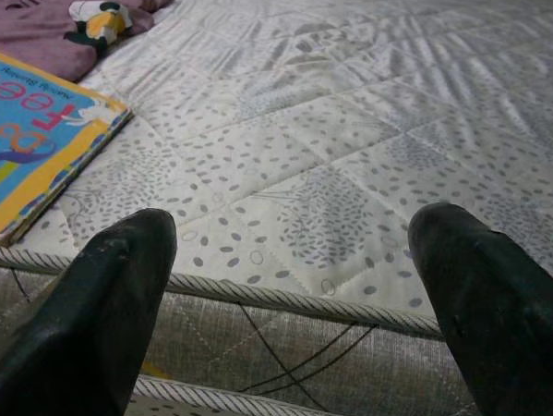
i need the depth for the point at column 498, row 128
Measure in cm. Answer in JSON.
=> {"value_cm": 38.4}
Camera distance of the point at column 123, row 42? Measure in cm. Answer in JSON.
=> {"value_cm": 51.5}
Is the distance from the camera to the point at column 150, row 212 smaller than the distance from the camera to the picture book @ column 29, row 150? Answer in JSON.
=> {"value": true}
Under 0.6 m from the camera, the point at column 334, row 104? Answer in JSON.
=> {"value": true}
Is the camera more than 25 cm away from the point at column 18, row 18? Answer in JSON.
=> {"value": true}
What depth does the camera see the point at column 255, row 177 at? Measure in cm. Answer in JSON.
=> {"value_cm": 30.3}
